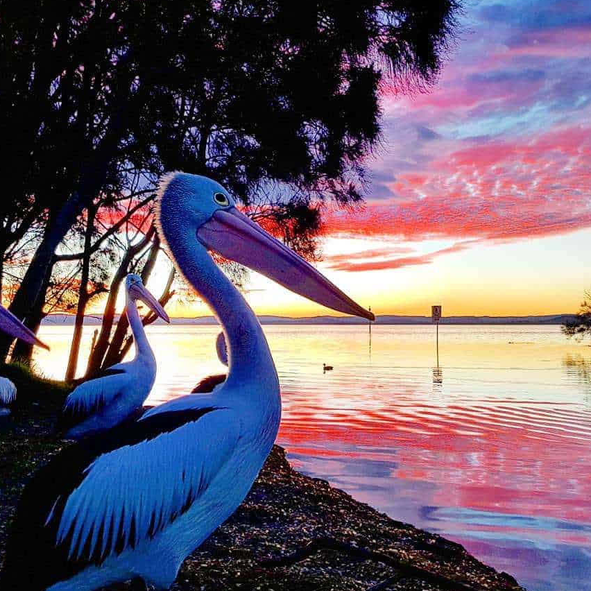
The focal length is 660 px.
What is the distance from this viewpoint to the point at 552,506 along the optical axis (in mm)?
7027

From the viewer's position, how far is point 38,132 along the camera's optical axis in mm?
10294

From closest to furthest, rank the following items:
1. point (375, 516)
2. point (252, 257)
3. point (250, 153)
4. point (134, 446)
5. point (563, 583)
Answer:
point (134, 446) < point (252, 257) < point (563, 583) < point (375, 516) < point (250, 153)

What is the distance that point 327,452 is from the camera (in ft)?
31.8

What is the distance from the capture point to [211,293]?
2.88 metres

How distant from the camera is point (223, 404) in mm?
2646

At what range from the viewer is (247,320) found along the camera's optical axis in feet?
9.19

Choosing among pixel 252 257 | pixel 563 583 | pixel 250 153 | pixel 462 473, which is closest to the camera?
pixel 252 257

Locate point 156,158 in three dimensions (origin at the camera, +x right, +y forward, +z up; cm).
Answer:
(-233, 1103, 230)

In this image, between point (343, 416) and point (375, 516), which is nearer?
point (375, 516)

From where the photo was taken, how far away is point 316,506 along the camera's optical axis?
19.2ft

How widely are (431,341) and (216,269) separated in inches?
2526

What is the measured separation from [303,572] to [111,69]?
767 centimetres

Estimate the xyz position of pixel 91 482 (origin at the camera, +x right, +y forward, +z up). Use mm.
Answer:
(-788, 2514, -721)

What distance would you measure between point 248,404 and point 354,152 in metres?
9.28

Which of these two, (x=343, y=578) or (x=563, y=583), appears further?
(x=563, y=583)

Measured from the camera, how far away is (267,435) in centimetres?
270

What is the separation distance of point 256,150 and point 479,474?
607cm

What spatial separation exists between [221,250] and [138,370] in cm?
439

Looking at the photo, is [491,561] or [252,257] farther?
[491,561]

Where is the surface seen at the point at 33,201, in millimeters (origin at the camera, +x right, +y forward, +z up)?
(-4586, 11427, 1647)

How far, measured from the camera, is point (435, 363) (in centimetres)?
3076

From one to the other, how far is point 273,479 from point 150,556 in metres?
4.22
